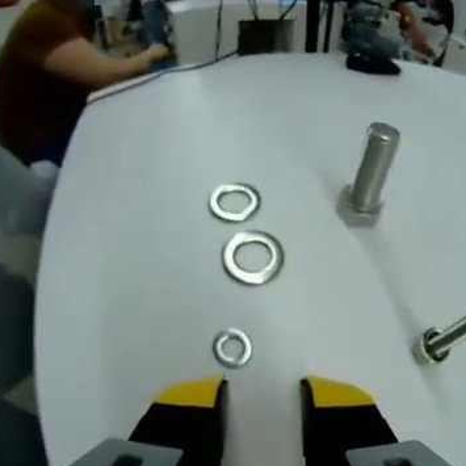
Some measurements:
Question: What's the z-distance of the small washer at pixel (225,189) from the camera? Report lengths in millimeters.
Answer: 196 mm

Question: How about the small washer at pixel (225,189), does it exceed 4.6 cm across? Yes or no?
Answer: no

